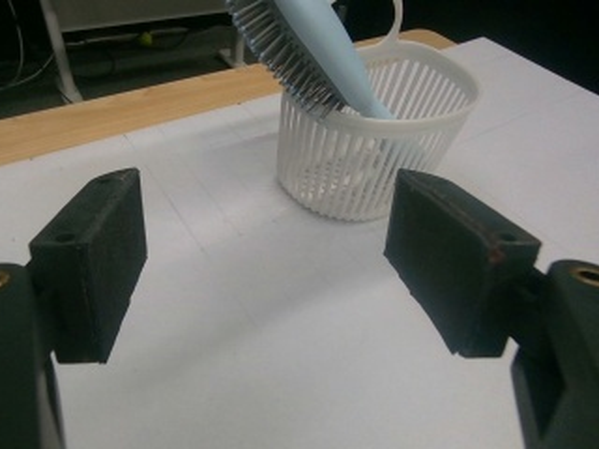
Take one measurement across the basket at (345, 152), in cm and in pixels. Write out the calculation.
Actual size ~ 15.9 cm
Opposite edges: (291, 196), (439, 53)
Apparent size = sqrt((439 - 291)**2 + (196 - 53)**2) = 206 px
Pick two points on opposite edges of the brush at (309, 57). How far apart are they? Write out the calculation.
Actual size ~ 4.2 cm
Opposite edges: (279, 77), (347, 34)
Apparent size = sqrt((347 - 279)**2 + (77 - 34)**2) = 80 px
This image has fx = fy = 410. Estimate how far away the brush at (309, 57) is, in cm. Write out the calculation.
Distance from the camera = focal length * actual size / apparent size = 410 * 4.2 / 80 = 21.5 cm
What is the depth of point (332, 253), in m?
0.290
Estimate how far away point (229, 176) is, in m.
0.335
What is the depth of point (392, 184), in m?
0.279
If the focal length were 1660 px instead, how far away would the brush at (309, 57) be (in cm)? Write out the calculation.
Distance from the camera = focal length * actual size / apparent size = 1660 * 4.2 / 80 = 87.2 cm
